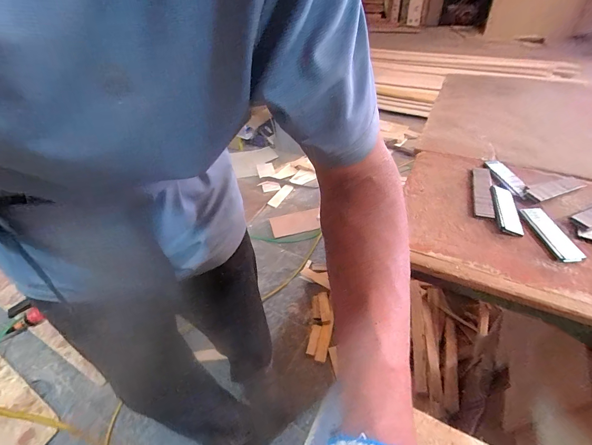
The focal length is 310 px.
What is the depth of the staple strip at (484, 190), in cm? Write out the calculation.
Edges: (480, 168), (484, 218)
Physical size ~ 7.4 cm
Size in pixels = sqrt((484 - 480)**2 + (218 - 168)**2) = 50 px
Distance = focal length * physical size / size in pixels = 310 * 7.4 / 50 = 45.9 cm
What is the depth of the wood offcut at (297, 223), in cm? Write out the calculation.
Edges: (271, 228), (319, 217)
Physical size ~ 25.3 cm
Size in pixels = sqrt((319 - 271)**2 + (228 - 217)**2) = 49 px
Distance = focal length * physical size / size in pixels = 310 * 25.3 / 49 = 160.1 cm
